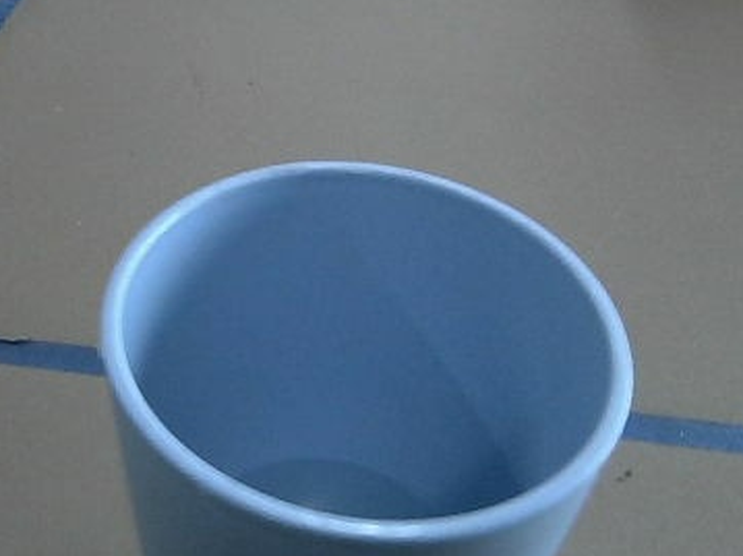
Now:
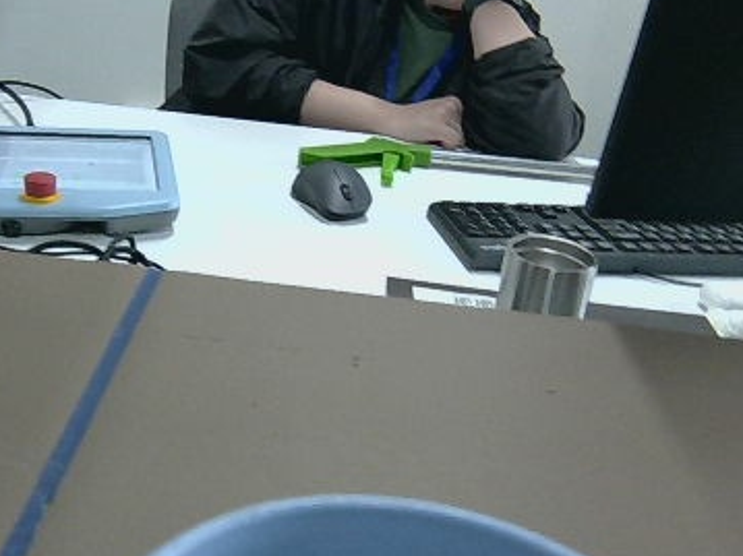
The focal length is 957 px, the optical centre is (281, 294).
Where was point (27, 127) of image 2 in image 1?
out of view
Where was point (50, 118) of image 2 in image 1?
out of view
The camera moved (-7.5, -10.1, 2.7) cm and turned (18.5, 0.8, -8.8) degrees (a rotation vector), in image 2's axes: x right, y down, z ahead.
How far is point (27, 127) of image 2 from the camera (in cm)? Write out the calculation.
Match in image 1: out of view, so can't triangulate
Depth ≈ 101.5 cm
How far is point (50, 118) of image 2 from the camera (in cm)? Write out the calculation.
Match in image 1: out of view, so can't triangulate
Depth ≈ 107.9 cm
